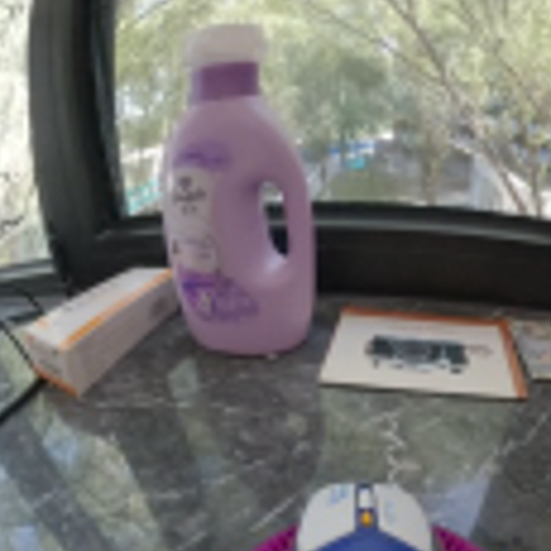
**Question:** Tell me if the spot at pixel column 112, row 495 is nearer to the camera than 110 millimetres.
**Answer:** no

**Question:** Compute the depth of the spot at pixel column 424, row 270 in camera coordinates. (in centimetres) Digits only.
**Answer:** 40.0

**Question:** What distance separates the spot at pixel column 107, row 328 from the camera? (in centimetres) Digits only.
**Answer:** 36.3

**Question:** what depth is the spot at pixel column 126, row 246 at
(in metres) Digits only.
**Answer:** 0.482

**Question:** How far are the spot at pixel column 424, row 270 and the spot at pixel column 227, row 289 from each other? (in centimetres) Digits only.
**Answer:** 19.5

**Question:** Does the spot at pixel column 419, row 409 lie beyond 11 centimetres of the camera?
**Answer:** yes

